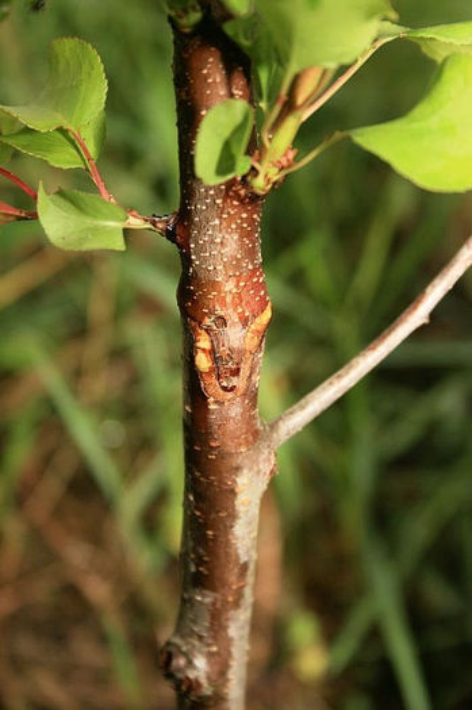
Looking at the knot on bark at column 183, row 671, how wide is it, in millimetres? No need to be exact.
8 millimetres
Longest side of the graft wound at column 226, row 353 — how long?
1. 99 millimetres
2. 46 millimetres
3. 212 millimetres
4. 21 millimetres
4
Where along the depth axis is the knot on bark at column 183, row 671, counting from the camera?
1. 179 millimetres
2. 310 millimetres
2
